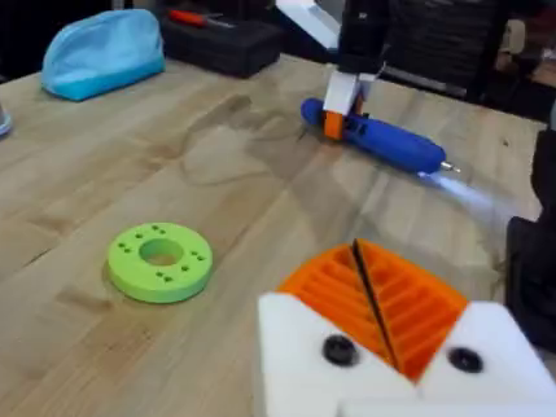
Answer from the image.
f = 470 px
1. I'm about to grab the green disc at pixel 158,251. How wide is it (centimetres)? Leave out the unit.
8.5
